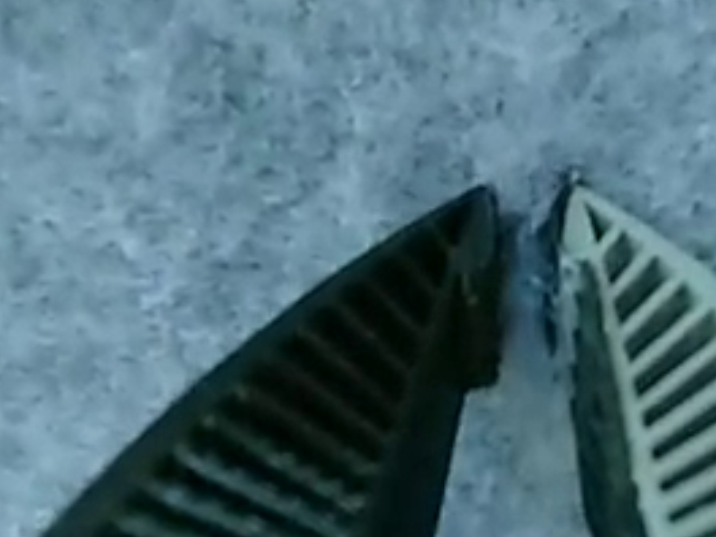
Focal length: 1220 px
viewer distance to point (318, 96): 0.155m
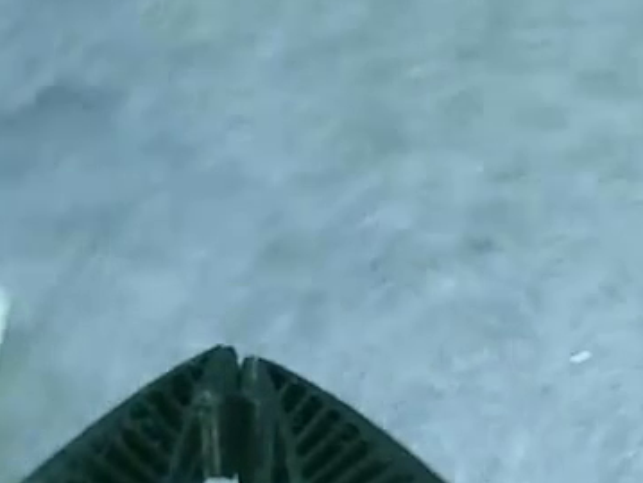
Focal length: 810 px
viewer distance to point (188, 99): 0.150m
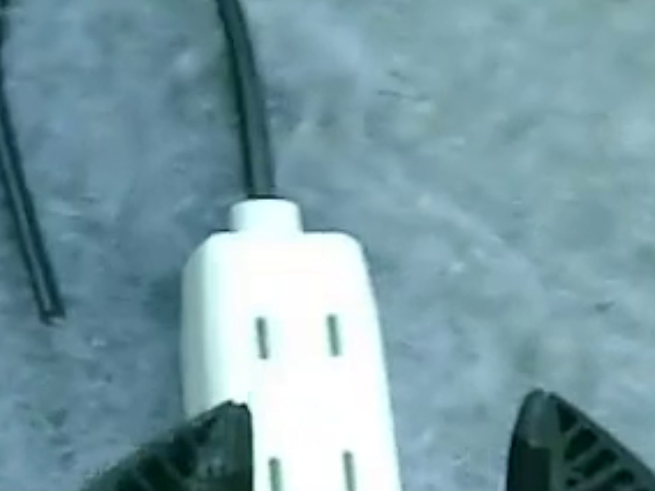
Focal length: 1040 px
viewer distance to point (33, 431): 0.175m
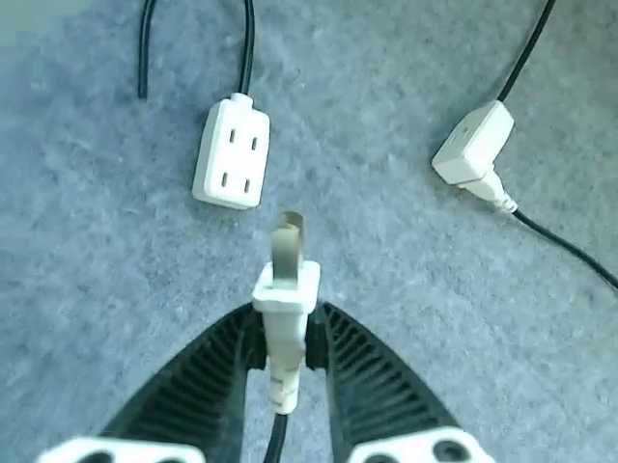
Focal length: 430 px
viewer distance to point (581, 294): 0.301m
